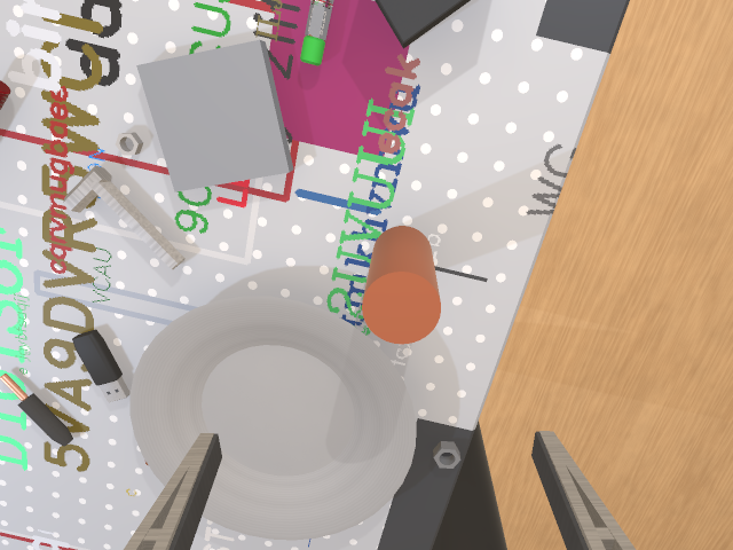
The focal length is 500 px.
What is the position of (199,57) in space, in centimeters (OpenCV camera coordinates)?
(-7.0, -9.1, 21.1)

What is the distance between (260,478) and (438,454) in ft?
0.34

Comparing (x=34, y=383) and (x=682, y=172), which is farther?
(x=682, y=172)

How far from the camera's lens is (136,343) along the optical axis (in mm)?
272

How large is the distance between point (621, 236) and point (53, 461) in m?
0.89

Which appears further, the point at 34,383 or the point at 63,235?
the point at 34,383

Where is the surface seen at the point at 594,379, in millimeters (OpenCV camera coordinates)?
(450, 206, 989)

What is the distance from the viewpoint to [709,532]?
109.5cm

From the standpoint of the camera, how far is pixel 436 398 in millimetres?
270

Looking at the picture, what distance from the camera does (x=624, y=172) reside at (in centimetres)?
85.2

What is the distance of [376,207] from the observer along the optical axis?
237 mm

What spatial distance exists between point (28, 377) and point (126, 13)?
20.4 centimetres

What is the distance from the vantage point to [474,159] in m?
0.23

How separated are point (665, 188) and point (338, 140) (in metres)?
0.82

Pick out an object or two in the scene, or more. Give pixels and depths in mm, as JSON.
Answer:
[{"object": "hex key", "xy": [124, 209], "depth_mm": 238}, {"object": "plug", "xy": [40, 414], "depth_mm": 283}, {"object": "cylinder", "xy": [401, 287], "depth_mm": 180}, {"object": "nut", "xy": [447, 461], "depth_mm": 280}, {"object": "plate", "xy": [276, 415], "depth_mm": 277}, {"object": "USB stick", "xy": [101, 364], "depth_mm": 269}]

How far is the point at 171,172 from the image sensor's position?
0.23m

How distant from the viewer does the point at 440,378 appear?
266 millimetres

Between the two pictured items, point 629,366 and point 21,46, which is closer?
point 21,46
